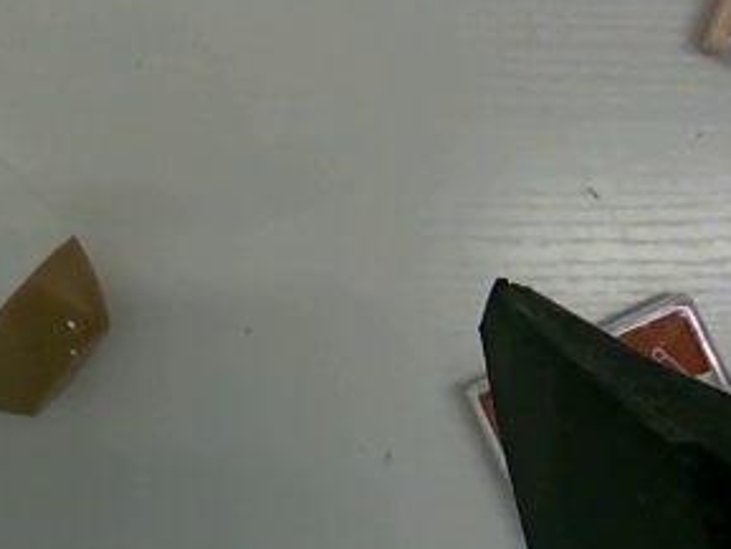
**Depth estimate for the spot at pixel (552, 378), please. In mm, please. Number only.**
123

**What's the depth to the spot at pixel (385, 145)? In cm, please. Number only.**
28.4

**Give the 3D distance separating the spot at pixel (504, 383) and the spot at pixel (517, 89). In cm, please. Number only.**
15.8

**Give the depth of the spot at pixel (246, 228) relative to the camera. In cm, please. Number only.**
28.3

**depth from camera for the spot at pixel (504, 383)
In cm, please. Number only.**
14.4

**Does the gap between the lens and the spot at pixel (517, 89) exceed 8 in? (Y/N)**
Y

